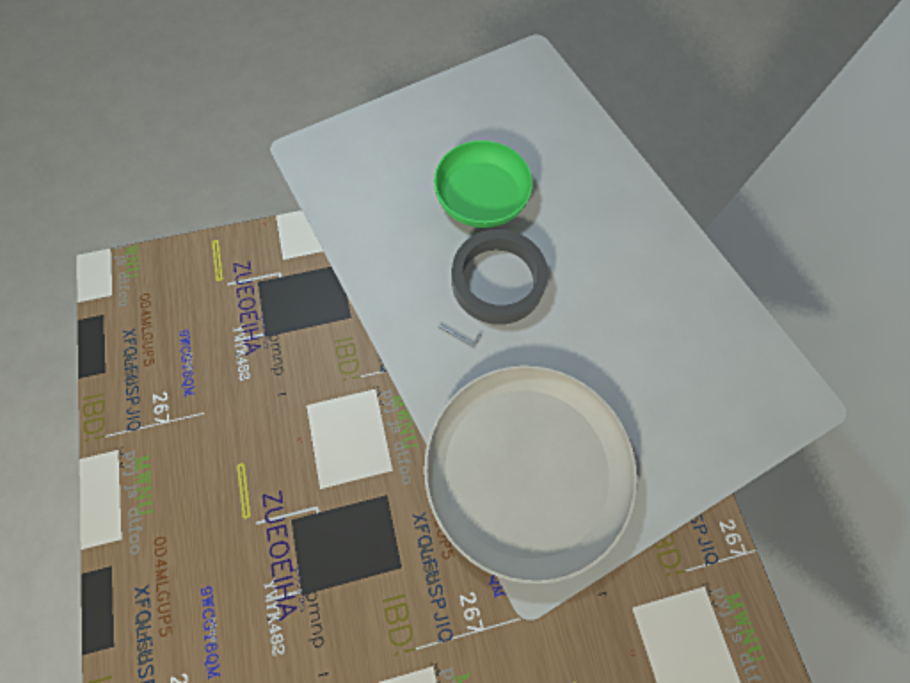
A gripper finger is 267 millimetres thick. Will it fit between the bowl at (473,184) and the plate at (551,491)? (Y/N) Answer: N
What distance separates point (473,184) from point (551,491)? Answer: roughly 341 millimetres
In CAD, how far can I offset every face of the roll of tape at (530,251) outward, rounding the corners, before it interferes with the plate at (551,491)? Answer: roughly 53 millimetres
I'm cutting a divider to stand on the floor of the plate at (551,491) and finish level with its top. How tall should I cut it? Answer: roughly 21 millimetres
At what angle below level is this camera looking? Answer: roughly 70°
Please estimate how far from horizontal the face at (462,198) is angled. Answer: roughly 0°
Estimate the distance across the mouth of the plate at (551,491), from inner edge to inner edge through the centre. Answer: roughly 186 millimetres
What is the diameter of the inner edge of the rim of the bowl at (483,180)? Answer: roughly 102 millimetres
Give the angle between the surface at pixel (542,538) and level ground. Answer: roughly 0°
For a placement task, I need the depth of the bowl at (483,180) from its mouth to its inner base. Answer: roughly 22 millimetres
